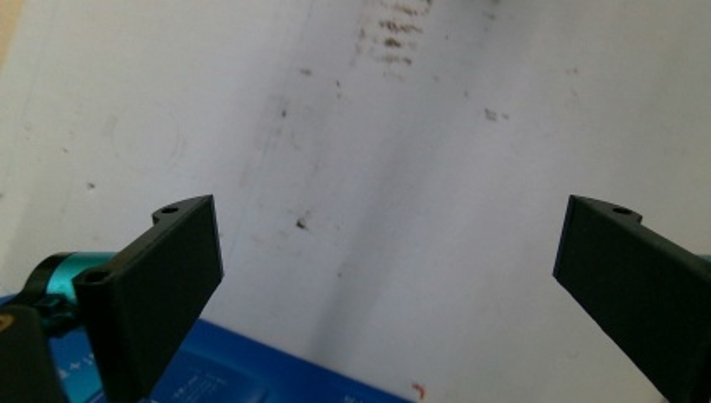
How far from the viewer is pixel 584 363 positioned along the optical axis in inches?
9.21

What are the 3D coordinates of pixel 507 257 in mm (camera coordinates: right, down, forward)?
(99, 37, 237)

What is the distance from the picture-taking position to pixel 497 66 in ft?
0.779

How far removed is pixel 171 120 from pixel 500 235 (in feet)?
0.778

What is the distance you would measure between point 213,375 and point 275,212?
0.340ft

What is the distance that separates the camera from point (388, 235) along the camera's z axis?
0.796ft

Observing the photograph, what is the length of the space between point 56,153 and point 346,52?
22.0 centimetres

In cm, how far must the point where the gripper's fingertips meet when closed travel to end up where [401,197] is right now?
13.1

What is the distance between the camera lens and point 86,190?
0.258 metres

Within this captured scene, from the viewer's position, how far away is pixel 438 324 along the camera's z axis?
24.0 centimetres

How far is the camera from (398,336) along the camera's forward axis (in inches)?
9.54

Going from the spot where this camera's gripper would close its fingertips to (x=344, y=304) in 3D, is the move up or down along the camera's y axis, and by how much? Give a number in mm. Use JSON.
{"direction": "down", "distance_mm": 62}

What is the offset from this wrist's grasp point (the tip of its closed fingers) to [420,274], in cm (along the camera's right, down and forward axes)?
(3.3, 4.1, 12.8)

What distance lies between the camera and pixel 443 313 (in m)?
0.240

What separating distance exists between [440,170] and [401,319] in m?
0.102

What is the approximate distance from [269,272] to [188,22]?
0.599 feet

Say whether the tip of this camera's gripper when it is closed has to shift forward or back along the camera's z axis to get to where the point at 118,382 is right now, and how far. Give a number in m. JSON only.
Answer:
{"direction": "back", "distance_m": 0.051}

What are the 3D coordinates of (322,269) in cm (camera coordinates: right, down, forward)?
(-2.2, 4.6, 24.6)

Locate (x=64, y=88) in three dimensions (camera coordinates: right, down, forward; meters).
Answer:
(-0.209, -0.081, 0.259)

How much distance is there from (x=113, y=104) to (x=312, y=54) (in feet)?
0.481

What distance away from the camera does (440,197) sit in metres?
0.240

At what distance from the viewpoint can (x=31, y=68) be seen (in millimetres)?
261
